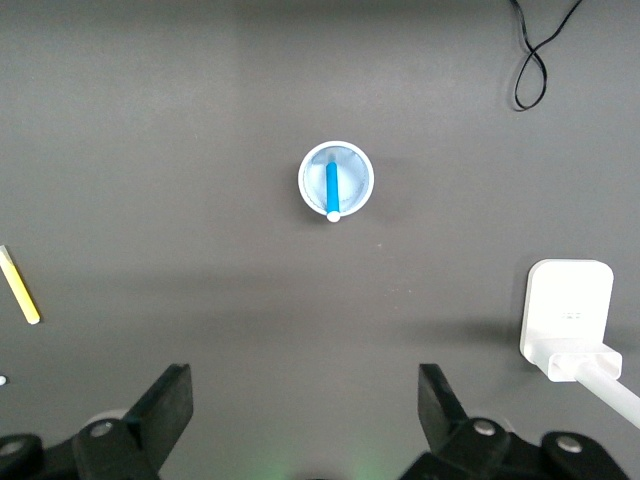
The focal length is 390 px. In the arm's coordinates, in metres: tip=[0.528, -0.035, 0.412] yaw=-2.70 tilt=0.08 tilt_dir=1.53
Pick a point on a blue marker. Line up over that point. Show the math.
Blue marker: pixel (332, 169)
Going straight down, the gripper lands at: (322, 230)
Error right in the picture ≈ 0.015 m
Error up in the picture ≈ 0.089 m
Picture right, in the arm's axes = (cos(yaw), sin(yaw)) = (cos(-2.70), sin(-2.70)) = (-0.904, -0.427)
Picture up, in the arm's axes = (-sin(yaw), cos(yaw)) = (0.427, -0.904)
Move = error right × picture right + error up × picture up = 0.015 × (-0.904, -0.427) + 0.089 × (0.427, -0.904) = (0.024, -0.087) m
Target = tip + move = (0.528, -0.035) + (0.024, -0.087) = (0.552, -0.122) m
Length of the move = √(0.024² + (-0.087)²) = 0.090 m
Lined up before moving (within 0.02 m)? 0.090 ≥ 0.02, so no
